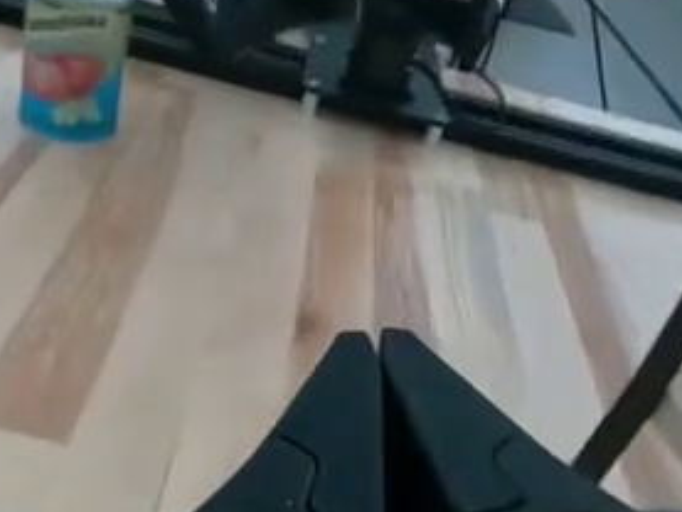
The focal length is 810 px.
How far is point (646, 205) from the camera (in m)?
0.658
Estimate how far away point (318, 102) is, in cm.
66.9
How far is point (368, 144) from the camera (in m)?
0.633
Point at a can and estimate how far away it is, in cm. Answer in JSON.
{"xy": [82, 3], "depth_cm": 48.8}
